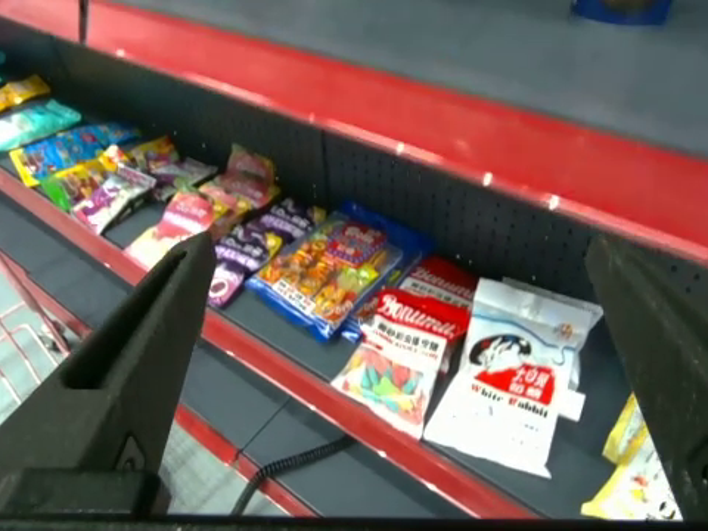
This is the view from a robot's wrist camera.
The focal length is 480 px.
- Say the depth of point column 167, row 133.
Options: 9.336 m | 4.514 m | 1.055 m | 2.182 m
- 1.055 m
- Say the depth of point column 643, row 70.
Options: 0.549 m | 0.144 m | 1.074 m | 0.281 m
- 0.281 m
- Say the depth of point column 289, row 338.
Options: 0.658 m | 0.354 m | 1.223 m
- 0.658 m
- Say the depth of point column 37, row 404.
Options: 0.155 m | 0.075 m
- 0.075 m
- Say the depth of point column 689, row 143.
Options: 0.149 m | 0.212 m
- 0.212 m
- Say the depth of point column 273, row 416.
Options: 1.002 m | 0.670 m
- 1.002 m
